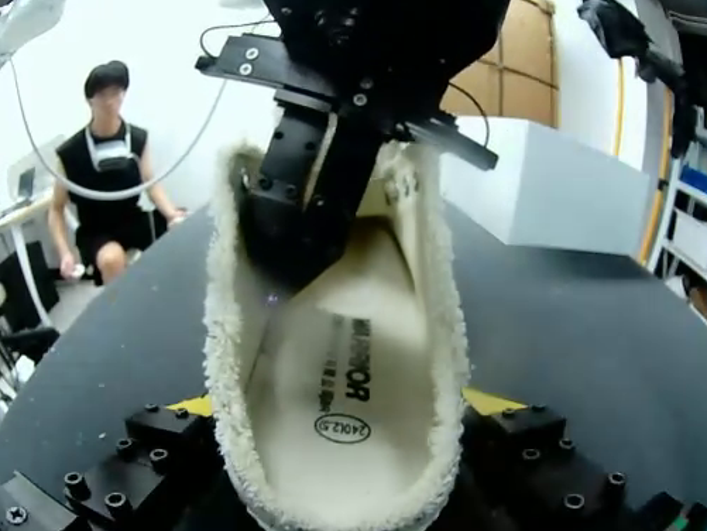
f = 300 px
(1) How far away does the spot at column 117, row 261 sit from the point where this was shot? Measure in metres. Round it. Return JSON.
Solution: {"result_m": 0.84}
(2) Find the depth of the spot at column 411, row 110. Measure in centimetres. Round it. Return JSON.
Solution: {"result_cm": 10}
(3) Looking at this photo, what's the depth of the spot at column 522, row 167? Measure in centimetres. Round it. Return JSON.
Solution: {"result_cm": 27}
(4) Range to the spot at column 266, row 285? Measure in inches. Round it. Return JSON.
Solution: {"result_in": 5}
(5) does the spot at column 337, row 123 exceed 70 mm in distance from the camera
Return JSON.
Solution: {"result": true}
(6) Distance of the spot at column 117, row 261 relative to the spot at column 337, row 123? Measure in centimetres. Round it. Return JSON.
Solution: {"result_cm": 113}
